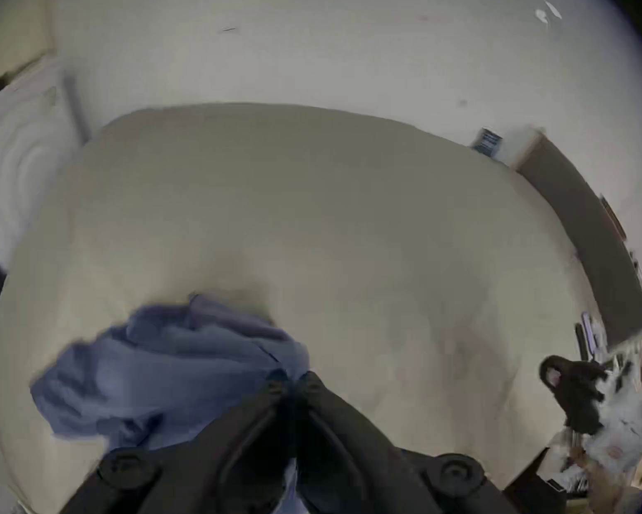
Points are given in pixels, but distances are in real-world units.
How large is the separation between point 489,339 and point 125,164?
86.1 cm

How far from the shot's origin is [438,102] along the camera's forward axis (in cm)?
82.2

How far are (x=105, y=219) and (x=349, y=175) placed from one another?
51.1cm

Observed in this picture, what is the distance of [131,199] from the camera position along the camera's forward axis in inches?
13.60

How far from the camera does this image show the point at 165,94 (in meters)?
0.619

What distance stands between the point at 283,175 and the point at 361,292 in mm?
284

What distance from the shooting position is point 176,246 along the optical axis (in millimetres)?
312

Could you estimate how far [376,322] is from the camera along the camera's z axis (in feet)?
1.047

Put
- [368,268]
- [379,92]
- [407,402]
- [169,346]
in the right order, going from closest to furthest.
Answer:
[169,346] → [407,402] → [368,268] → [379,92]

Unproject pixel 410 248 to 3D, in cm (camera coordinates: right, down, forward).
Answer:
(16.5, -1.8, 41.8)

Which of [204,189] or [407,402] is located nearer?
[407,402]

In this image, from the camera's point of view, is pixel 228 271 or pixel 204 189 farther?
pixel 204 189

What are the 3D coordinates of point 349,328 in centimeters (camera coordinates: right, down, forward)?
(3.9, 9.6, 30.5)

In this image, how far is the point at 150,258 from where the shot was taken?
0.953 ft

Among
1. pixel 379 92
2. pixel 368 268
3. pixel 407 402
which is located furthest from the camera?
pixel 379 92

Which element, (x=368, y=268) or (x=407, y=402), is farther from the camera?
(x=368, y=268)

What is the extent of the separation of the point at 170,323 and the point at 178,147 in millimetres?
445

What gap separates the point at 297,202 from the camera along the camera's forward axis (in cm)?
41.7

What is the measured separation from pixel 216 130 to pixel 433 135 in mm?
884

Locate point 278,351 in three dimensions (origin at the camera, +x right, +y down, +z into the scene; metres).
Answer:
(-0.049, 0.112, 0.259)

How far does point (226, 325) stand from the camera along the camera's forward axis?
266 mm

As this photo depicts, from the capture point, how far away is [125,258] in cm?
27.9

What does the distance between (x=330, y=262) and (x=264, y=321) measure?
136 millimetres
